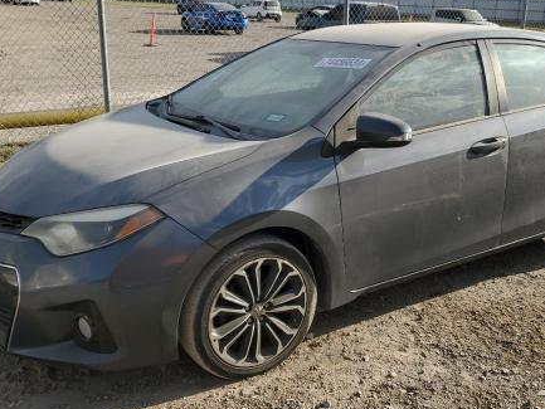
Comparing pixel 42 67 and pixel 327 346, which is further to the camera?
pixel 42 67

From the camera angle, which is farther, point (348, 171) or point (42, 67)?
point (42, 67)

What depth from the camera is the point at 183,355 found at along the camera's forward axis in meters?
3.37

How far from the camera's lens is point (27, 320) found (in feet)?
9.61

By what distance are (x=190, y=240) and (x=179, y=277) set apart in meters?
0.16

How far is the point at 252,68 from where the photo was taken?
13.9 ft

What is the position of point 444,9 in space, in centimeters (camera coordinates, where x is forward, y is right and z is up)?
(1998, 512, 580)

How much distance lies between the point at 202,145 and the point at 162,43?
21956 millimetres

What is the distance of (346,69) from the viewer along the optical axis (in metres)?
3.65

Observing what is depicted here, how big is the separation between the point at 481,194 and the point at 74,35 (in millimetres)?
22846

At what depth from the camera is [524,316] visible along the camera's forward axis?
12.6 feet

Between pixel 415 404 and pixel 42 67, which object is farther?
pixel 42 67

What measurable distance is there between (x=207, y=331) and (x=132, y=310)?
36 centimetres

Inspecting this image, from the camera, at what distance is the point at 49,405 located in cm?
310

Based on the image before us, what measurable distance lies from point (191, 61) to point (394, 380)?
56.4 ft

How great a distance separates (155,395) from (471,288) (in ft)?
6.84

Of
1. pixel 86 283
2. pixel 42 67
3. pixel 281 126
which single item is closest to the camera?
pixel 86 283

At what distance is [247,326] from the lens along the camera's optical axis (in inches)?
125

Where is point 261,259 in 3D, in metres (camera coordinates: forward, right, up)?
(3.13, -0.05, -0.25)

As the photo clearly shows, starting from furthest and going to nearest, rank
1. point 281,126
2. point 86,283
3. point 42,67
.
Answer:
point 42,67, point 281,126, point 86,283

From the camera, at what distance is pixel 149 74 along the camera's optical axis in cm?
1605

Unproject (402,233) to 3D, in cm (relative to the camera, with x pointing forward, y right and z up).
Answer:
(353, 68, -15)

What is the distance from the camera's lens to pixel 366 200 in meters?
3.38
